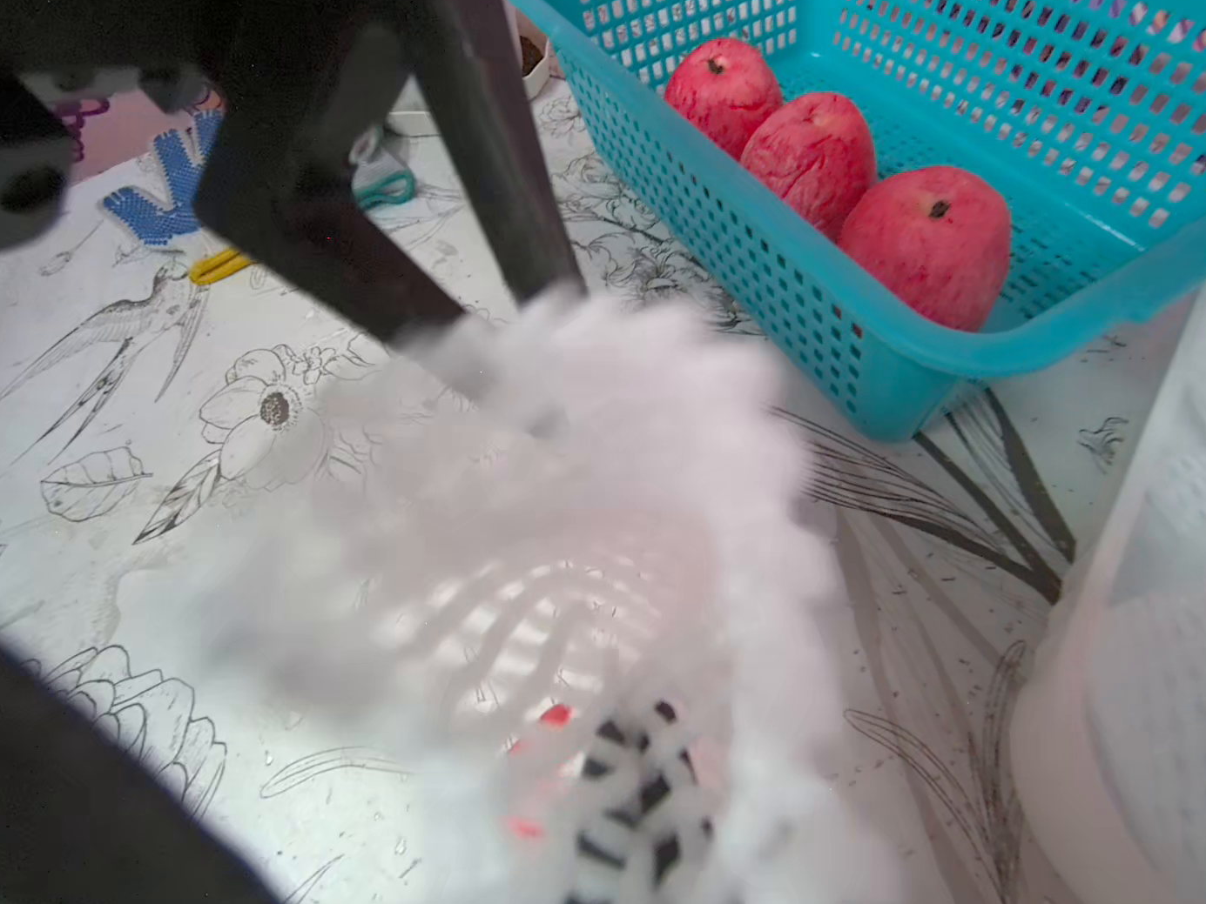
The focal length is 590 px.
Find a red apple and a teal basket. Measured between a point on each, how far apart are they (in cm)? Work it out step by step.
Red apple: pixel (928, 231), depth ≈ 23.7 cm
Teal basket: pixel (1166, 104), depth ≈ 28.4 cm
Difference across the image ≈ 15.6 cm
Depth difference = 28.4 − 23.7 = 4.7 cm
Total distance = √(difference across the image² + depth difference²) = √(15.6² + 4.7²) = 16.3 cm
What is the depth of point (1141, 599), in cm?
17.0
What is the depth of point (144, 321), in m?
0.362
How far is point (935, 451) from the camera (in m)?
0.263
